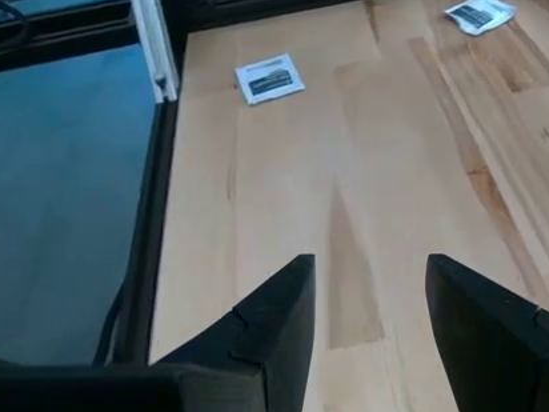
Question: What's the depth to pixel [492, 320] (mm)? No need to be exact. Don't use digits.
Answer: sixty-six millimetres

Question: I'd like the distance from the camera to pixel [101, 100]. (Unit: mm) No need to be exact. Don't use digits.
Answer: four hundred sixteen millimetres

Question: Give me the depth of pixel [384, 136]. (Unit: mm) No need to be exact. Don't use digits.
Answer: three hundred twelve millimetres

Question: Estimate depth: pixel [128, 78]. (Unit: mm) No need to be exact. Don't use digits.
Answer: four hundred thirty-four millimetres

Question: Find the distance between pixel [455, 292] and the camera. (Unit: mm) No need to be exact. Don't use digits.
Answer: eighty-one millimetres

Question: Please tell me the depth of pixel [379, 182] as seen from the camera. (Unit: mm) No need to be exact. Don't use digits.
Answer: two hundred eighty-nine millimetres

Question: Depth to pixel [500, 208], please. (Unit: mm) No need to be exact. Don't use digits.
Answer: two hundred fifty-four millimetres

